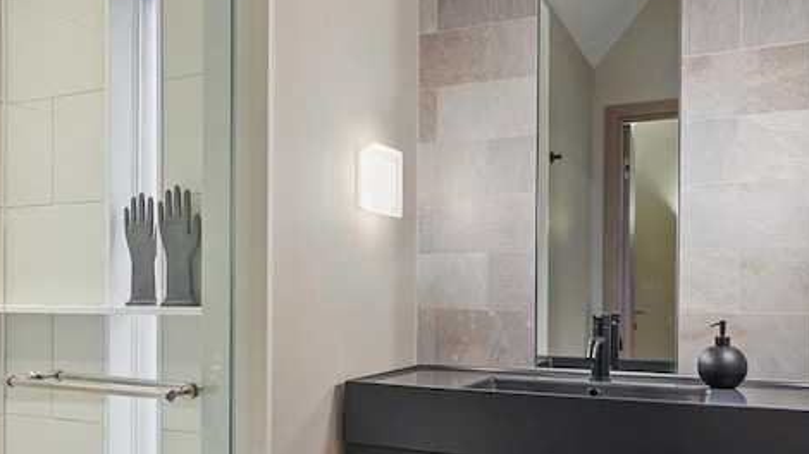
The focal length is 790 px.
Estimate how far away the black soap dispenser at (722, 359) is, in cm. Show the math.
Endpoints: (722, 319), (722, 390)
Real size ≈ 16.2 cm
Size in the image = 390 − 319 = 71 px
Distance from the camera = focal length × real size / size in the image = 790 × 16.2 / 71 = 180.3 cm
